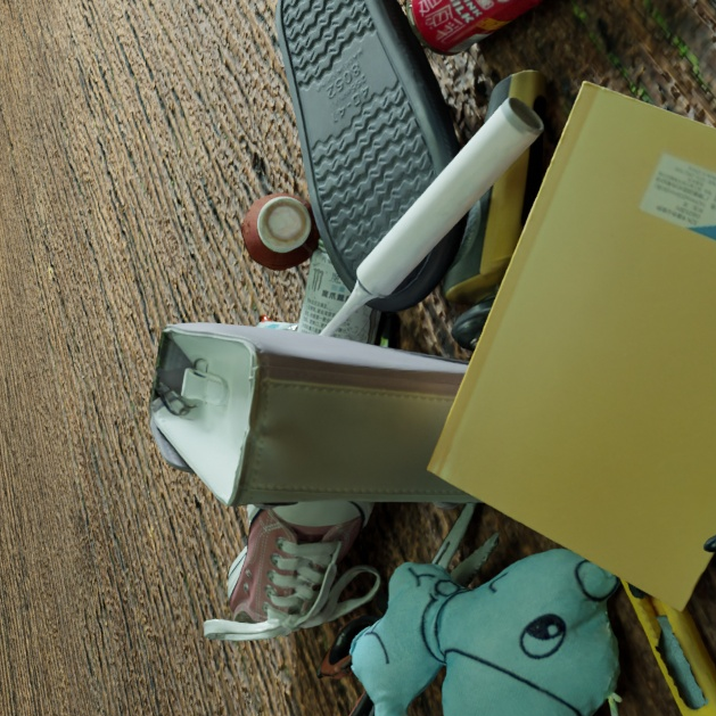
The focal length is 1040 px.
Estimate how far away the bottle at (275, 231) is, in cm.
76.9
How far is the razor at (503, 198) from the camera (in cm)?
61.0
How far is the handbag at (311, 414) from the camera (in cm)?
60.7
